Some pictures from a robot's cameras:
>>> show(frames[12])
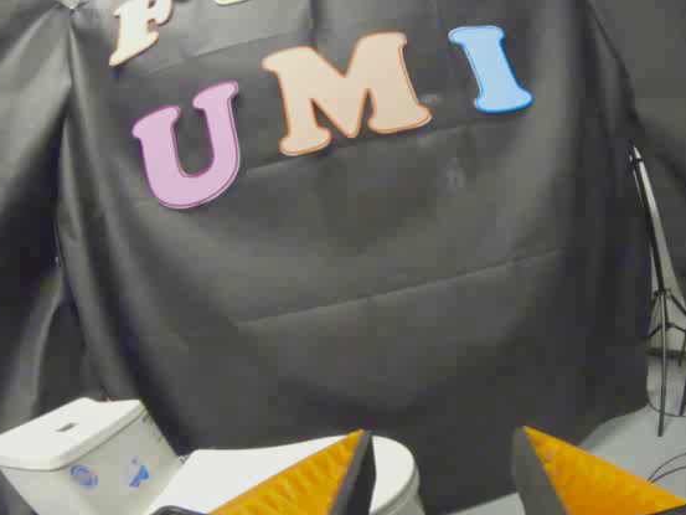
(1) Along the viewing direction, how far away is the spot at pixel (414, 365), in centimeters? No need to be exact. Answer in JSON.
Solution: {"result_cm": 82}
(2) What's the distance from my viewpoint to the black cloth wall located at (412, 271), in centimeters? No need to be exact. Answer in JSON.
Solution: {"result_cm": 84}
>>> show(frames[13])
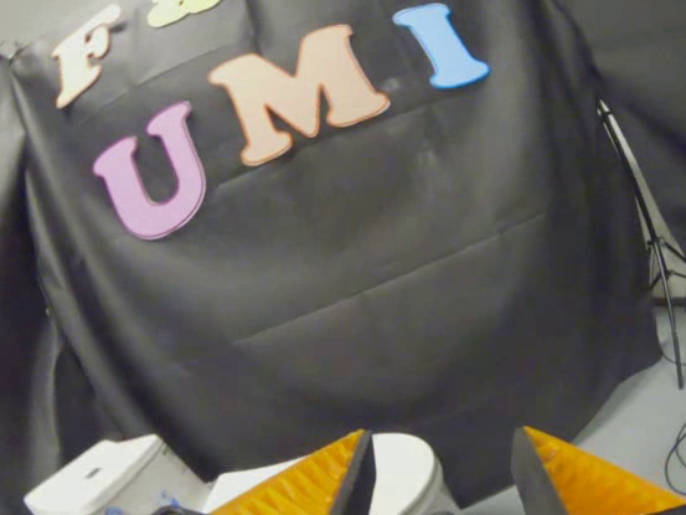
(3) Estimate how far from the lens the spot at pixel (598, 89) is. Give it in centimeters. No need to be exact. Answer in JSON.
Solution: {"result_cm": 77}
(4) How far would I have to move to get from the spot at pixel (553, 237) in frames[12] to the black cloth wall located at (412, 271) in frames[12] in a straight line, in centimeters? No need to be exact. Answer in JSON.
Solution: {"result_cm": 33}
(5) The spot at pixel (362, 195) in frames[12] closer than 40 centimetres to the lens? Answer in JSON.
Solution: {"result": false}
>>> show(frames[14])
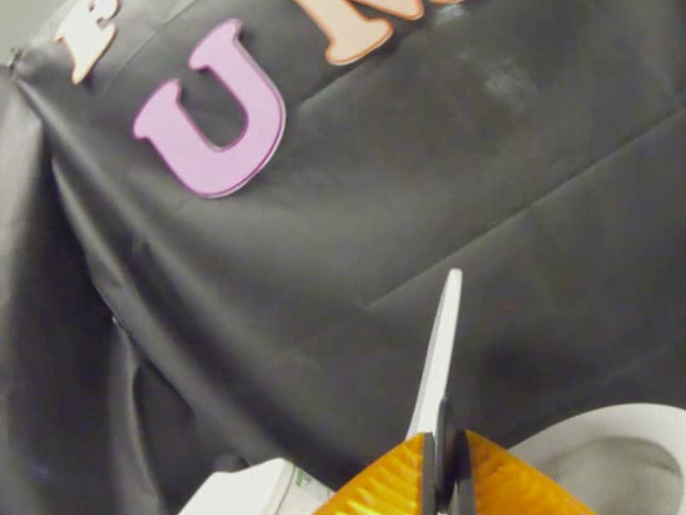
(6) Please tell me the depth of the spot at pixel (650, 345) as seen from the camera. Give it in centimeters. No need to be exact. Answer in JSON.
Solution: {"result_cm": 48}
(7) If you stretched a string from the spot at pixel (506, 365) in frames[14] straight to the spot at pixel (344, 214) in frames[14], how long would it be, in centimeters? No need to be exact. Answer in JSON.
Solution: {"result_cm": 37}
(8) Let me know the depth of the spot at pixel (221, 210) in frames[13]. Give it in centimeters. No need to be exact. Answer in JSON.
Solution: {"result_cm": 87}
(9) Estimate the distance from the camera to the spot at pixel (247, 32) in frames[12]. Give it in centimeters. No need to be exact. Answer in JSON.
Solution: {"result_cm": 91}
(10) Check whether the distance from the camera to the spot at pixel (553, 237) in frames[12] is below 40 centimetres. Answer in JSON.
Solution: {"result": false}
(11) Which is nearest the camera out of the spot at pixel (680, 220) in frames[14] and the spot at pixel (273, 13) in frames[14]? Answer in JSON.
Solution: {"result": "spot at pixel (680, 220) in frames[14]"}
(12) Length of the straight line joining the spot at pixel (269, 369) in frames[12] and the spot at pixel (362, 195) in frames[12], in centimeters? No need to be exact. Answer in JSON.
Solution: {"result_cm": 48}
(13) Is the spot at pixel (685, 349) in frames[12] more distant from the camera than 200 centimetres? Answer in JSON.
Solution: {"result": false}
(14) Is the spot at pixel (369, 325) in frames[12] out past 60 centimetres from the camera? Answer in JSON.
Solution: {"result": true}
